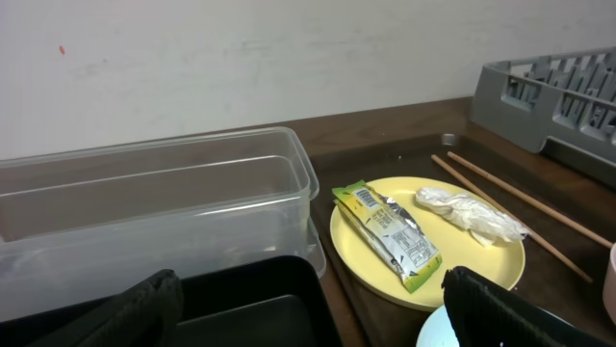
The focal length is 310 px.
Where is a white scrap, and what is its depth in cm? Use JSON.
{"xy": [471, 212], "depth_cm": 32.1}
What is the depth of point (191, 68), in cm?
52.0
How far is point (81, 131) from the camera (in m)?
0.526
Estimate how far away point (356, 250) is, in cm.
31.6
